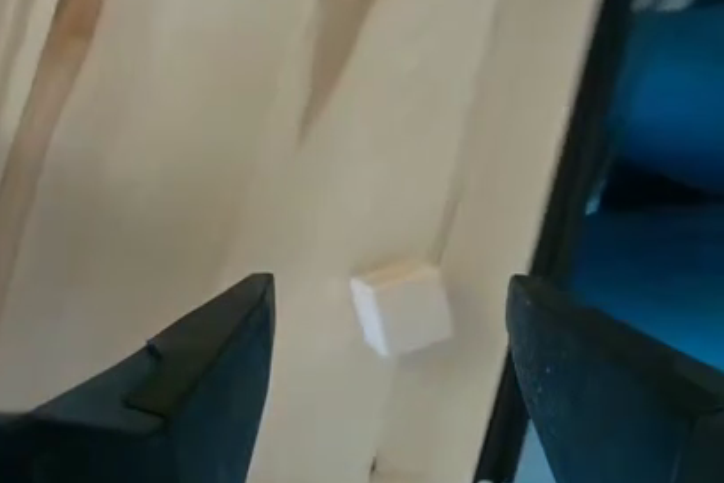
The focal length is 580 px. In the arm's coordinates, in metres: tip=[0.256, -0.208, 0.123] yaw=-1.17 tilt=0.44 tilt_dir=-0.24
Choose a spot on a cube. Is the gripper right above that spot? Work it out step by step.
Cube: pixel (400, 311)
Where the gripper would land: (283, 249)
Offset right in the picture: about 0.047 m
Offset up in the picture: about -0.027 m
Picture right, in the arm's axes = (cos(yaw), sin(yaw)) = (cos(-1.17), sin(-1.17)) = (0.390, -0.921)
Picture up, in the arm's axes = (-sin(yaw), cos(yaw)) = (0.921, 0.390)
Move = offset right * picture right + offset up * picture up = 0.047 * (0.390, -0.921) + (-0.027) * (0.921, 0.390) = (-0.007, -0.054) m
New position = tip + move = (0.256, -0.208) + (-0.007, -0.054) = (0.249, -0.262) m
Length of the move = sqrt((-0.007)^2 + (-0.054)^2) = 0.054 m
Lined up (within 0.02 m)? 0.054 >= 0.02, so no
